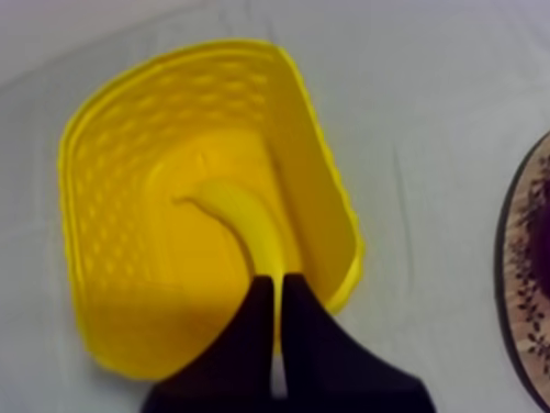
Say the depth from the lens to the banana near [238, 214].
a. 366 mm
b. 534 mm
a.

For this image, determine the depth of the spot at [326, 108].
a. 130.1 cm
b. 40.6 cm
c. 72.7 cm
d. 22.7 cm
b.

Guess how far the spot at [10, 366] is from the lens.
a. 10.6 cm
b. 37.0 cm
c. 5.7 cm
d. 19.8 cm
b.

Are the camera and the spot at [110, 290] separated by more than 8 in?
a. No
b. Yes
b.

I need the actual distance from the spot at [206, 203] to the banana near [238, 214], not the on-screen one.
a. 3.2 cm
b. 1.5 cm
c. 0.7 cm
a.

